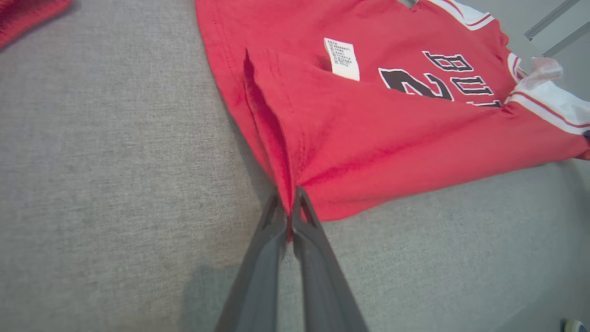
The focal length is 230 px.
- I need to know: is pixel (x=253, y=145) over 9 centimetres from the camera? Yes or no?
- yes
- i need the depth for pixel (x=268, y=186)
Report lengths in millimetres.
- Roughly 135 millimetres from the viewpoint.
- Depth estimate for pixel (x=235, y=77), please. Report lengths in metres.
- Around 0.146 metres.
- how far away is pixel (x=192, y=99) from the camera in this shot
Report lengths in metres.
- Somewhere near 0.138 metres.
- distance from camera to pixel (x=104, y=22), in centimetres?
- 14.0 centimetres, roughly.
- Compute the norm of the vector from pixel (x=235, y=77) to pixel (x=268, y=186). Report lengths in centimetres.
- That's roughly 7.4 centimetres.
